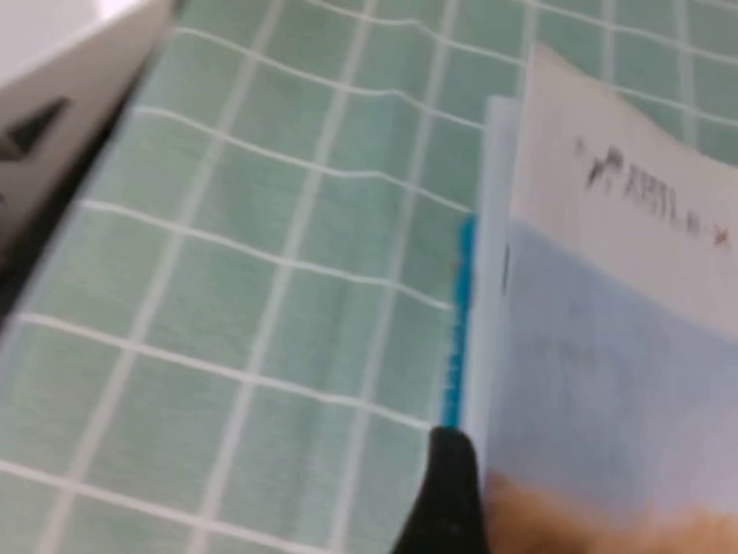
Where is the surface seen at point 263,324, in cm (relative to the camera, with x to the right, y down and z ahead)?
(-3.5, 1.4, 25.1)

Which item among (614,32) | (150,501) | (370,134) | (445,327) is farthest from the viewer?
(614,32)

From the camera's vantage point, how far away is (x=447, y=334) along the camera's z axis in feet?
0.847

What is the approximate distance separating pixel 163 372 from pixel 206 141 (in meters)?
0.108

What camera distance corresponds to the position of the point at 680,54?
1.251 feet

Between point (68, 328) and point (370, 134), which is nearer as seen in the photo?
point (68, 328)

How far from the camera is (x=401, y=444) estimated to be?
232mm

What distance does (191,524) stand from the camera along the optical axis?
21.2 centimetres

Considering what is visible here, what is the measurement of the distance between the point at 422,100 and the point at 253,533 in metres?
0.207

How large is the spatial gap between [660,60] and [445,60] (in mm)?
123

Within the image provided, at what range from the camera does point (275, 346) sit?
0.247 metres

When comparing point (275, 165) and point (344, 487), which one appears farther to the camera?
point (275, 165)

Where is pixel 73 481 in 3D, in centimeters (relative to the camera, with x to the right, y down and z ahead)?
(-8.8, 6.0, 21.5)

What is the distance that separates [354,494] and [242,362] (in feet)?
0.194

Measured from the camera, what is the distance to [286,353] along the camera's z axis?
0.808 feet

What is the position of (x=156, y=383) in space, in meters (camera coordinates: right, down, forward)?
(-0.069, 0.033, 0.235)

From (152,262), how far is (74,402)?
59 millimetres

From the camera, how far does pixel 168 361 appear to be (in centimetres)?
24.0

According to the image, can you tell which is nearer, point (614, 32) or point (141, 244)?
point (141, 244)

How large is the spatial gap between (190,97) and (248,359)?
0.431 ft

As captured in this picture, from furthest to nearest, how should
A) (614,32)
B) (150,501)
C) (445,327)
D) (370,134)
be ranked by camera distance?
1. (614,32)
2. (370,134)
3. (445,327)
4. (150,501)

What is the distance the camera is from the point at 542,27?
0.371m

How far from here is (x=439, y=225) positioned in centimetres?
28.7
